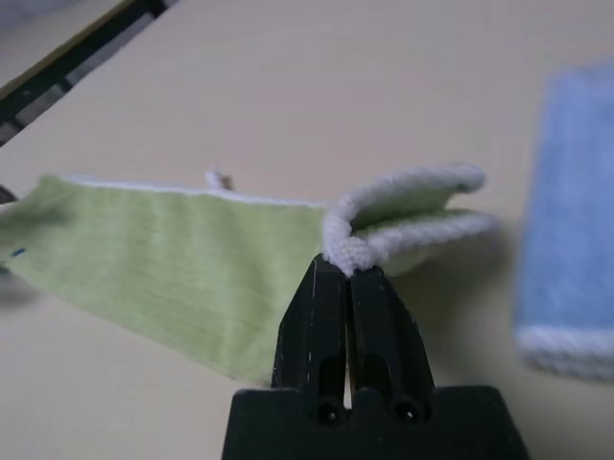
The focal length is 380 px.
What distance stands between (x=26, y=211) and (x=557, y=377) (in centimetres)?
48.1

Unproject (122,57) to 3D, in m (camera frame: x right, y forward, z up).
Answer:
(-0.397, 0.823, 0.379)

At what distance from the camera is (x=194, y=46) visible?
689 mm

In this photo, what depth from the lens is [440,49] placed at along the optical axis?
380mm

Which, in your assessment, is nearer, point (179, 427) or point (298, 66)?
point (179, 427)

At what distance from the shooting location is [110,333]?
26.2 centimetres

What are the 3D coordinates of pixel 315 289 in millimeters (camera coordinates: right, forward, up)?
(3, 102, -16)

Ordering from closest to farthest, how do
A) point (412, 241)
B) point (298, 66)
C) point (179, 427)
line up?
1. point (412, 241)
2. point (179, 427)
3. point (298, 66)

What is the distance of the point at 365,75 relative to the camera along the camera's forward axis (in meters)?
0.39

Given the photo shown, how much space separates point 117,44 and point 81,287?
128.0cm

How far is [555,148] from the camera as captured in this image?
195mm

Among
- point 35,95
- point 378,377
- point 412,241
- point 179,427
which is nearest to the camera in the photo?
point 378,377

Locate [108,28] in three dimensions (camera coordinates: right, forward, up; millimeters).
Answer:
(-643, 1238, 670)

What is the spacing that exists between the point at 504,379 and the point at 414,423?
128 millimetres

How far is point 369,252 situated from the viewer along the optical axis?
0.11 m

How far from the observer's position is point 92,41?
120.0 cm

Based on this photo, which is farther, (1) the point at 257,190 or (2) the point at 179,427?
(1) the point at 257,190

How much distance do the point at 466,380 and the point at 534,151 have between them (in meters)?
0.17

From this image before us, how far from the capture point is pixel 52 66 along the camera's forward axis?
1.11 meters

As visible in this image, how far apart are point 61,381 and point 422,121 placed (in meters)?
0.33

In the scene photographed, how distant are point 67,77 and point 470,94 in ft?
4.12

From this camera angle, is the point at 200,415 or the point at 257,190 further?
the point at 257,190

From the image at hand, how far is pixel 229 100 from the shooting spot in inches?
18.19
